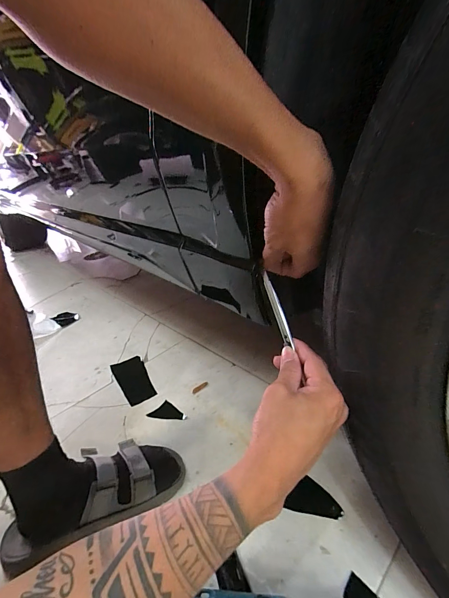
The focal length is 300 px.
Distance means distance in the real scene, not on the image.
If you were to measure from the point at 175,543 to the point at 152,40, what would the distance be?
29.5cm

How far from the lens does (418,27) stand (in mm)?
154

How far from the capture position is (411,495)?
0.815 ft

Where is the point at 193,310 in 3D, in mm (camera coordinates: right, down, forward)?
(-102, 38, 1002)

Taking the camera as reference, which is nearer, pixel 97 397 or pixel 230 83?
pixel 230 83

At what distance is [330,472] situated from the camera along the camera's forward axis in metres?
0.474

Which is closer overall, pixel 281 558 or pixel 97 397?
pixel 281 558

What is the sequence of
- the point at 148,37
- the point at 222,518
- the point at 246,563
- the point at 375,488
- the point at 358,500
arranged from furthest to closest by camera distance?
the point at 358,500 → the point at 246,563 → the point at 375,488 → the point at 222,518 → the point at 148,37

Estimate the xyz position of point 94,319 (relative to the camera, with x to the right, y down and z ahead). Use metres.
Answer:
(-0.433, 0.069, 1.013)

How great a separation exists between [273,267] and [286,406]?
0.138m

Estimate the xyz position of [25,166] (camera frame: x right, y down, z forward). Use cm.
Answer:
(-119.9, -79.6, 182.7)

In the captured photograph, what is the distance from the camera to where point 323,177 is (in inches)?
8.33

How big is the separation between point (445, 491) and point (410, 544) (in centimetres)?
7.7

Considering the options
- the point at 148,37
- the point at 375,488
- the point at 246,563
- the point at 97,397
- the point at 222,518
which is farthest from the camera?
the point at 97,397

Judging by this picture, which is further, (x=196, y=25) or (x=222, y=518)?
(x=222, y=518)

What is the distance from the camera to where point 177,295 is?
1.134 m

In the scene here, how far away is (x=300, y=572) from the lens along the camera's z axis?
36.9cm

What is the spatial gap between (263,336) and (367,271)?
58.5 centimetres

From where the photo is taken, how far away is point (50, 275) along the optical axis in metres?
1.432

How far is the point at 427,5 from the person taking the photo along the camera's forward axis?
0.494 ft

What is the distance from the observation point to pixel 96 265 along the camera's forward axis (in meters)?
1.549

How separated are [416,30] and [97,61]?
0.172 m

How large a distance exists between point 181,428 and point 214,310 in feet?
1.441
